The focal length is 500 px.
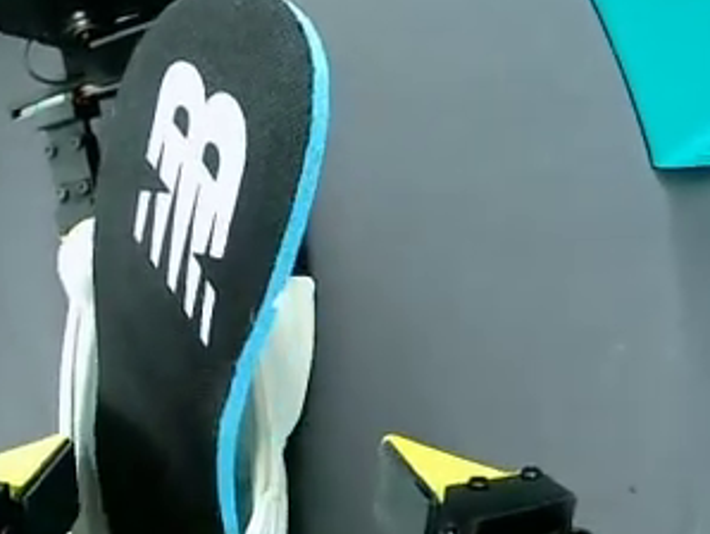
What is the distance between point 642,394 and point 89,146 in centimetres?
29.7

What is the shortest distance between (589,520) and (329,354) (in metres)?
0.169

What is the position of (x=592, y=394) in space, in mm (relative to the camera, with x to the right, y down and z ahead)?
(124, 63, 229)

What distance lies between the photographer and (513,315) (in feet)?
0.772

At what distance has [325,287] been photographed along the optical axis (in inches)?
9.38

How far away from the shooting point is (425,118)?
0.819 ft

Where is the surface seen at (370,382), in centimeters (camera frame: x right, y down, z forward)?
(0.9, 5.4, 23.1)

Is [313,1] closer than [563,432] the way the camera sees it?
No

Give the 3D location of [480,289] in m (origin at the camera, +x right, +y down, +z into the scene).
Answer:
(0.061, 0.011, 0.237)

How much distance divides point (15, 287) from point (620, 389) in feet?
1.106

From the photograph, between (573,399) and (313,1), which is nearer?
(573,399)

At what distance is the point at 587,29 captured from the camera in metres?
0.258

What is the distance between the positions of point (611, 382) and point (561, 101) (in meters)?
0.148

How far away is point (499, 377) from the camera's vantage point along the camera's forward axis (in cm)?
23.1

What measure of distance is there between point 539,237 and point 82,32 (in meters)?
0.219

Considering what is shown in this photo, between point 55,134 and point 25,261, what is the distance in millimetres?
95

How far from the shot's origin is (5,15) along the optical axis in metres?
0.113

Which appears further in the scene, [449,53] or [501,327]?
[449,53]

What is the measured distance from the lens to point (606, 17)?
251 millimetres

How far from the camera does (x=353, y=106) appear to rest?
251 mm

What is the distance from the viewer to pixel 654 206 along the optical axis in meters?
0.243
